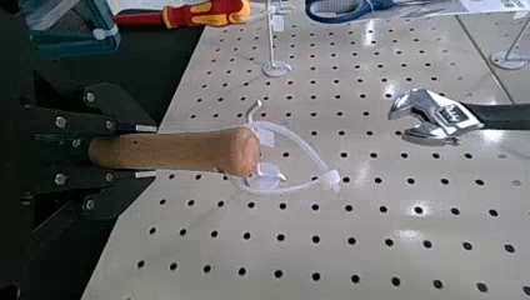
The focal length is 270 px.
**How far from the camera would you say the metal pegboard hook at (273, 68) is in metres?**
That's 0.368 m.

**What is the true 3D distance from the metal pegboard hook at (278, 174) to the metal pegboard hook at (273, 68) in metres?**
Approximately 0.173 m.

